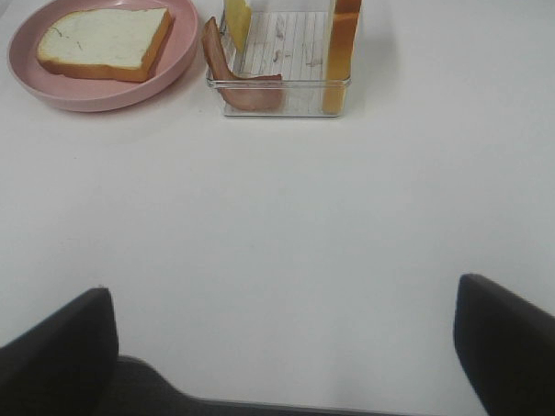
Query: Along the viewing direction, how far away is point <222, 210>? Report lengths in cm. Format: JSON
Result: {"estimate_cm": 39.1}
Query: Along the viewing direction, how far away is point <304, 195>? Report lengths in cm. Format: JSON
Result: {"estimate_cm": 39.3}
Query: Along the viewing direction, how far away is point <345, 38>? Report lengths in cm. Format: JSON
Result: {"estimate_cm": 36.9}
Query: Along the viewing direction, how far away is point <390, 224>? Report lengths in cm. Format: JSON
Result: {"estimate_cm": 37.2}
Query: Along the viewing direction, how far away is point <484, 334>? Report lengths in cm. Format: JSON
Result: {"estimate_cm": 10.6}
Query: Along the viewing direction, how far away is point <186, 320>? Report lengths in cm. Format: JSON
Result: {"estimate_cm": 34.1}
